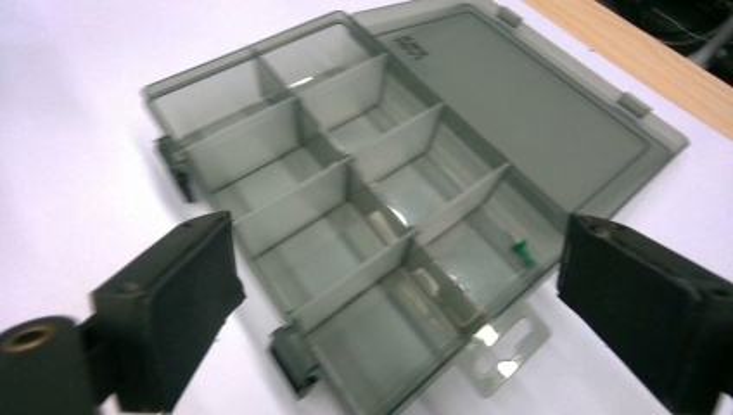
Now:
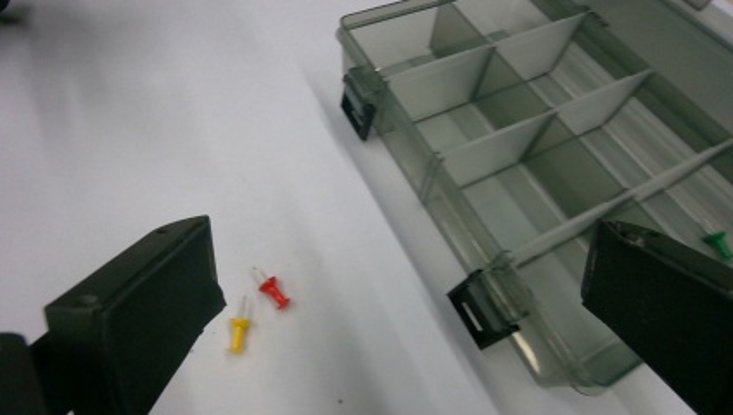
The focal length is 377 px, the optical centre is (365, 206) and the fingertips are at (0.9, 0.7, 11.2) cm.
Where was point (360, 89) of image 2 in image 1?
[170, 158]
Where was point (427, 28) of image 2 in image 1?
[250, 80]
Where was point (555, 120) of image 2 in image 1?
[354, 164]
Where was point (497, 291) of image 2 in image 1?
[293, 348]
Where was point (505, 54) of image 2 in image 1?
[310, 104]
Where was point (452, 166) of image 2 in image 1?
[252, 229]
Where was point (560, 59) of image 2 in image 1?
[385, 91]
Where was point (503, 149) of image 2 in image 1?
[322, 193]
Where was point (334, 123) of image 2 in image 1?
[163, 187]
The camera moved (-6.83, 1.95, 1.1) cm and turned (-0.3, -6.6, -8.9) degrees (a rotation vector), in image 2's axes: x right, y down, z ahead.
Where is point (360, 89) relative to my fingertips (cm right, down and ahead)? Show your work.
Same point in image 1: (170, 158)
Lens distortion: small
Without the rotation = (170, 158) rotated by (0.3, 6.6, 8.9) degrees = (231, 133)
Disparity in x = 231 - 360 = -129 px
Pixels from centre = 231 - 365 = -134 px
Depth = (focal length × move right - pixels from centre × move ahead) / disparity = (377 × (-6.83) - (-134) × 1.1) / (-129) = (-2574.91 - (-147.4)) / (-129) = -2427.51 / (-129) = 18.8 cm
Right of the camera = (x - centre x) × depth / focal length = (360 - 365) × 18.8 / 377 = -0.2 cm
Down from the camera = (y - centre y) × depth / focal length = (89 - 206) × 18.8 / 377 = -5.8 cm
Offset = (right, down, depth) - fingertips = (-0.2, -5.8, 18.8) - (0.9, 0.7, 11.2) = (-1.1, -6.5, 7.6) cm
Between the fingers? no
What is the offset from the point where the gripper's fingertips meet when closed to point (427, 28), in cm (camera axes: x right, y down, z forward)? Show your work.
Same point in image 1: (250, 80)
Lens distortion: small
Without the rotation = (250, 80) rotated by (0.3, 6.6, 8.9) degrees = (316, 68)
Disparity in x = 316 - 427 = -111 px
Pixels from centre = 316 - 365 = -49 px
Depth = (focal length × move right - pixels from centre × move ahead) / disparity = (377 × (-6.83) - (-49) × 1.1) / (-111) = (-2574.91 - (-53.9)) / (-111) = -2521.01 / (-111) = 22.7 cm
Right of the camera = (x - centre x) × depth / focal length = (427 - 365) × 22.7 / 377 = 3.7 cm
Down from the camera = (y - centre y) × depth / focal length = (28 - 206) × 22.7 / 377 = -10.7 cm
Offset = (right, down, depth) - fingertips = (3.7, -10.7, 22.7) - (0.9, 0.7, 11.2) = (2.8, -11.4, 11.5) cm
Between the fingers? no
